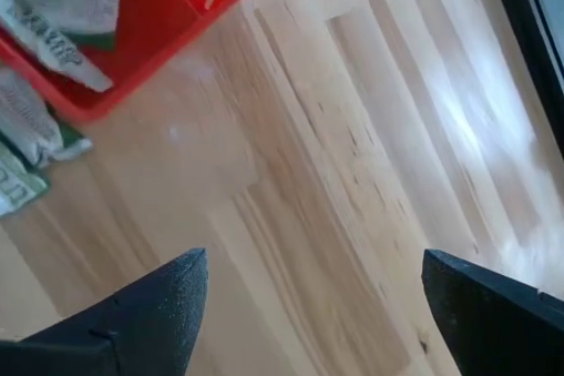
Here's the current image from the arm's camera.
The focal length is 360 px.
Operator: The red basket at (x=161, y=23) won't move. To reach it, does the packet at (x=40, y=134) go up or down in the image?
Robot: up
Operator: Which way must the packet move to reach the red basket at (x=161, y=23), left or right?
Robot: right
